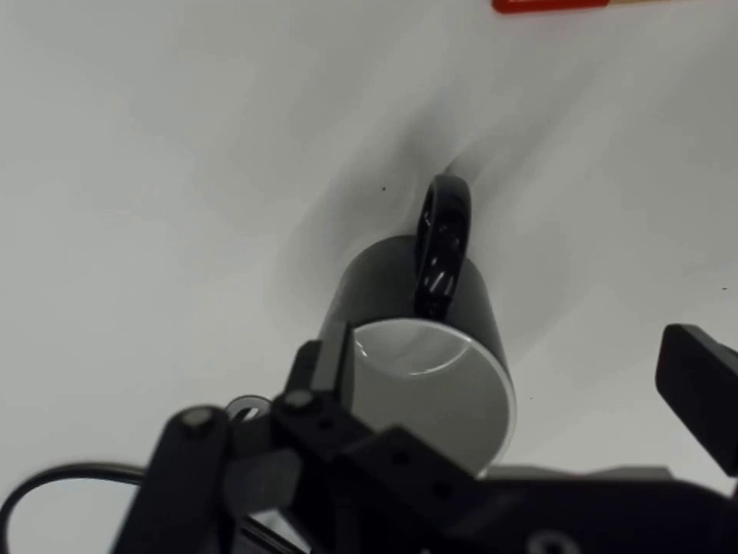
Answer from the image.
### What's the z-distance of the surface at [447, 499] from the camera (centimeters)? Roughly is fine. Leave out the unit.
8

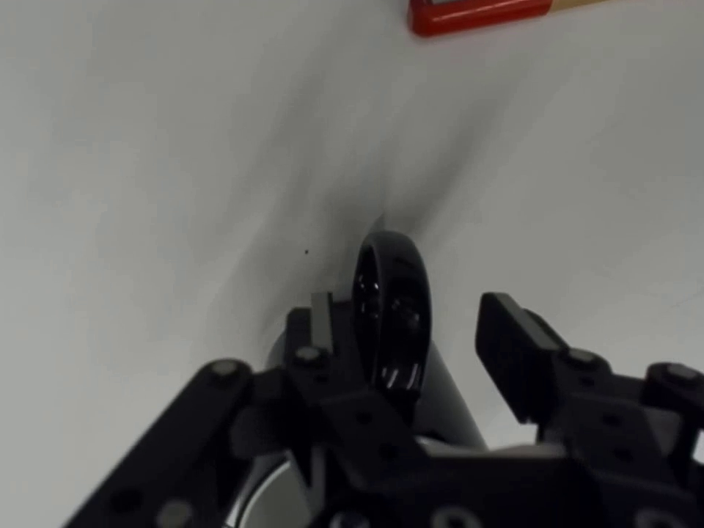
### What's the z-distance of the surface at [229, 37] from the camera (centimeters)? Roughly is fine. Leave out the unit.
20

